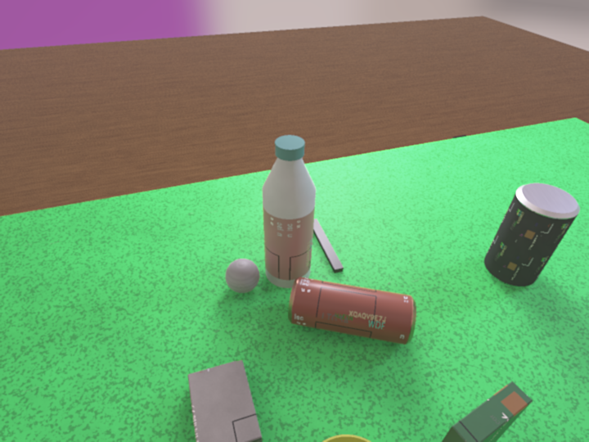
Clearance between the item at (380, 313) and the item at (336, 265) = 51 mm
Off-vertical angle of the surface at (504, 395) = 90°
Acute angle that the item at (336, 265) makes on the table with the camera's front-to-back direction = 18°
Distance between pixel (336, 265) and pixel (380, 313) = 118 mm
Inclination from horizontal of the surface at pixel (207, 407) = 0°
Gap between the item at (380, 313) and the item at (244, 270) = 47 mm
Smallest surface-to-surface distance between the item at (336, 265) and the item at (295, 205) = 28 mm
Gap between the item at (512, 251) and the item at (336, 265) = 192 mm
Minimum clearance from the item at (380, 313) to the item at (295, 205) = 16 mm
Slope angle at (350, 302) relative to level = 21°
